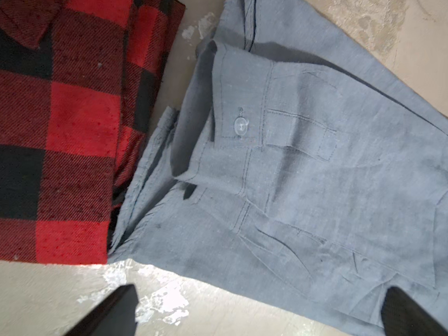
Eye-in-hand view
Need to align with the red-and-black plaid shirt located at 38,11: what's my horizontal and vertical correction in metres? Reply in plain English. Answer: The lateral and vertical move bringing the gripper in line with the red-and-black plaid shirt is 0.111m left and 0.087m up.
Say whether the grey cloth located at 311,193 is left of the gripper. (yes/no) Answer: No
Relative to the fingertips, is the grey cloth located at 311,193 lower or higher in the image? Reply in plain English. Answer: The grey cloth located at 311,193 is higher in the image.
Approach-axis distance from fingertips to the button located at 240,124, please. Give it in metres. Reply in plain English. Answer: The approach depth from the fingertips to the button located at 240,124 is about 0.117m.
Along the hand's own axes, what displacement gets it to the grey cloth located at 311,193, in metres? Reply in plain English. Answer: The hand-frame displacement from the fingertips to the grey cloth located at 311,193 is 0.051m right, 0.054m down and 0.139m forward.
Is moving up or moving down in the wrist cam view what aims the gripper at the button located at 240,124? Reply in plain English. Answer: To be aimed dead at the button located at 240,124, I should move in my camera view up.
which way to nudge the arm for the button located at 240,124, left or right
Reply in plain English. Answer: Relative to the end effector, the button located at 240,124 falls on the left.
